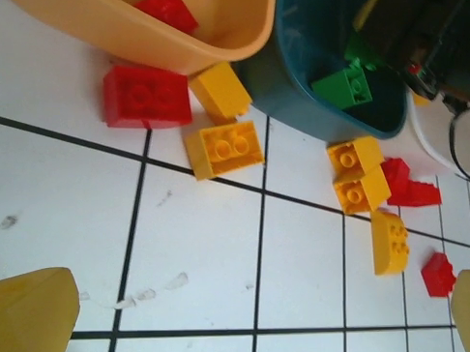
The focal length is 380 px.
Relative to the teal tray at (310, 1), is the camera's pointing error a rightward one?
no
Moving sideways, through which edge could the teal tray at (310, 1) leave the frame after the shorter trip: left or right?
right
